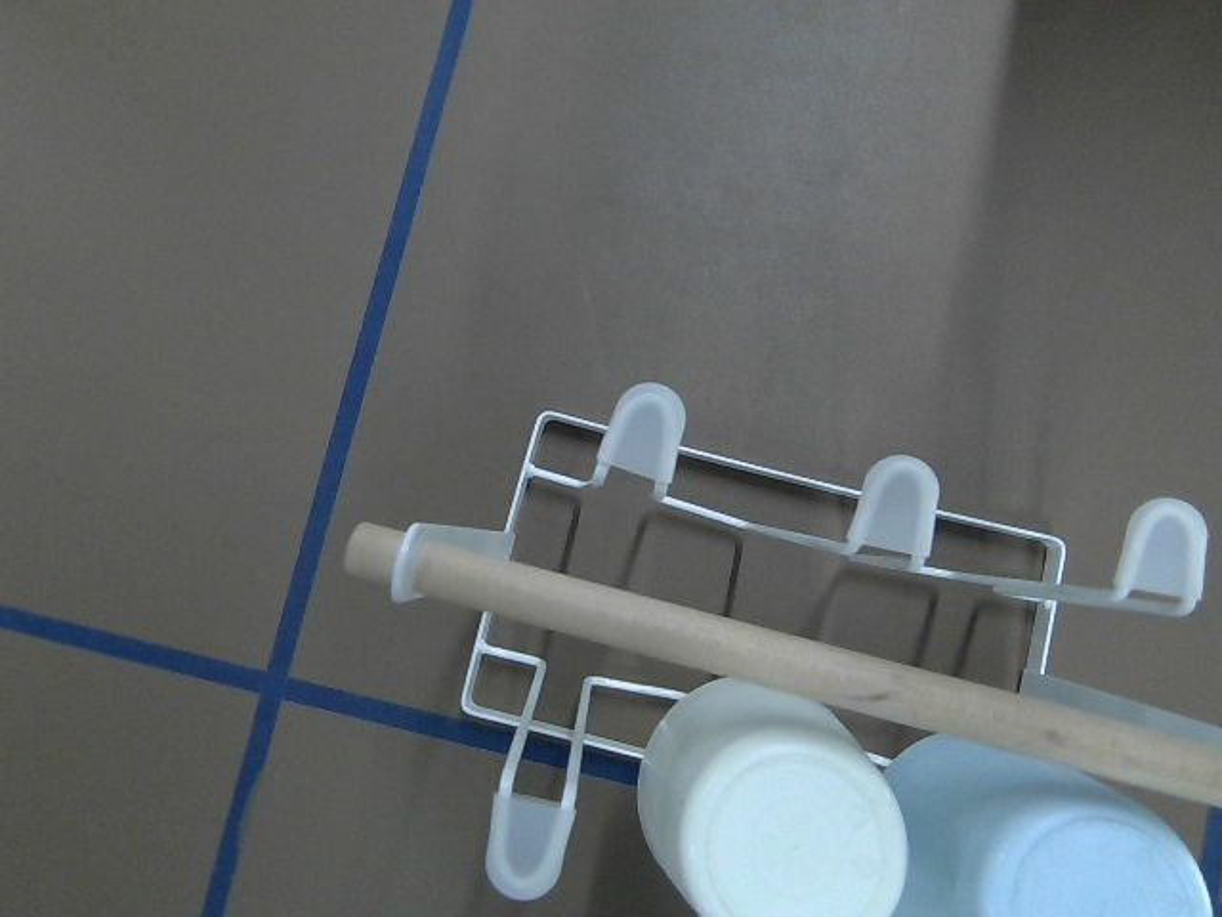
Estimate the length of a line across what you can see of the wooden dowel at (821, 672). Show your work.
Actual span ≈ 1.2 cm
Endpoints: (815, 698), (828, 646)
Span in the image = √((828 - 815)² + (698 - 646)²) = 54 px
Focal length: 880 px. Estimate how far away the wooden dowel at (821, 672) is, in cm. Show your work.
Depth = focal length × actual span / span in the image = 880 × 1.2 / 54 = 19.6 cm
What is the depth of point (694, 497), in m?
0.385
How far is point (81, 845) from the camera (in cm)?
37.6
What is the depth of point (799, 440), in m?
0.387
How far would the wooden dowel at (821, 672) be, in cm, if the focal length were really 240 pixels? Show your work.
Depth = focal length × actual span / span in the image = 240 × 1.2 / 54 = 5.3 cm
